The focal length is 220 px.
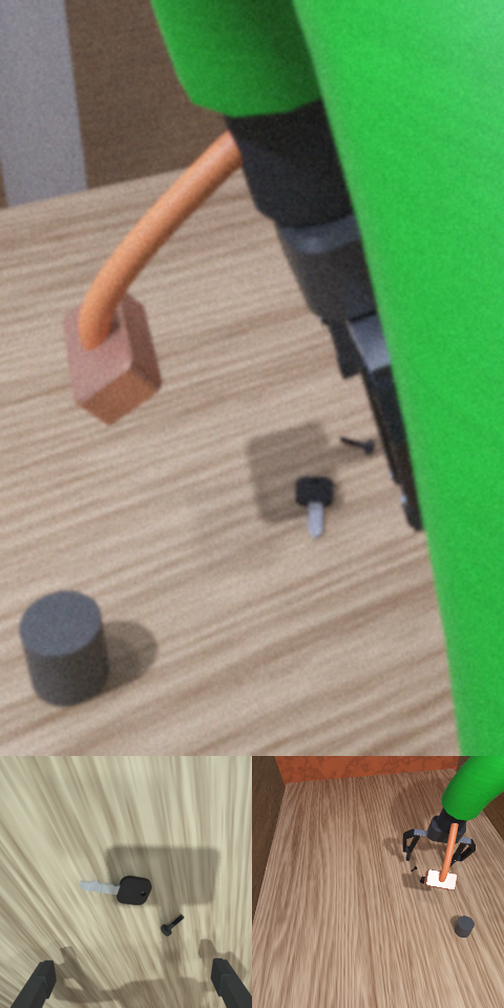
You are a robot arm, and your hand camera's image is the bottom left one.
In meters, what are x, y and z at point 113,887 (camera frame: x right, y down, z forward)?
(-0.008, 0.003, 0.145)

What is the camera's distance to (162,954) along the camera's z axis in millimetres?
204

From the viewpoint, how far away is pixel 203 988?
25.7 centimetres

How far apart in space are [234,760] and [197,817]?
32 millimetres

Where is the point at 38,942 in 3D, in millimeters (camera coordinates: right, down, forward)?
(-68, 47, 173)

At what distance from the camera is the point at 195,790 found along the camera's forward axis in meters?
0.117

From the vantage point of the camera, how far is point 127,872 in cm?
14.4

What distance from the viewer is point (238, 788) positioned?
0.390 ft

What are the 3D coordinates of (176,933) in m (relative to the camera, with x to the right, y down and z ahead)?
(0.043, 0.044, 0.188)

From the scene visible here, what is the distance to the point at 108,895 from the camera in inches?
6.04

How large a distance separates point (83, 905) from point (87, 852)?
0.043 meters

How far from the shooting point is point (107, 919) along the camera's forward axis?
0.168m

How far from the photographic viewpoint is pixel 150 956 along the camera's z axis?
20.4 cm

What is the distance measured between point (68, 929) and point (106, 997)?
11.7cm

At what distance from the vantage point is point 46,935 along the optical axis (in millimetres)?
170

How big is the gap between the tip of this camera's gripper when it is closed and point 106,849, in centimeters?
8.1

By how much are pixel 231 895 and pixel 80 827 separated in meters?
0.123

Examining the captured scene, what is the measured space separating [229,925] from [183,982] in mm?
92

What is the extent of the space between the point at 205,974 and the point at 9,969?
7.58 inches
